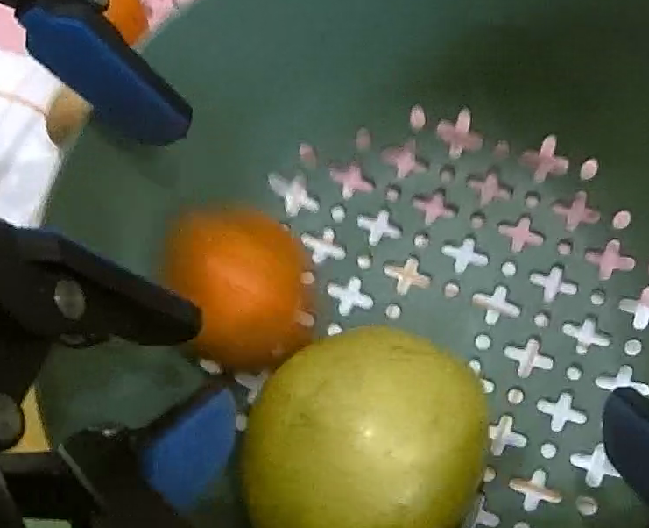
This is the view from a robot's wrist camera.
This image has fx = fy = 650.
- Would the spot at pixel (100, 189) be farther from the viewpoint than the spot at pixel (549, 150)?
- No
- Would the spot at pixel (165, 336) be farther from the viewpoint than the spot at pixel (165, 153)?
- No
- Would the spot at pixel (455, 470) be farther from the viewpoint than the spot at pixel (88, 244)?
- No
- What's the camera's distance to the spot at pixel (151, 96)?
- 15.2 centimeters
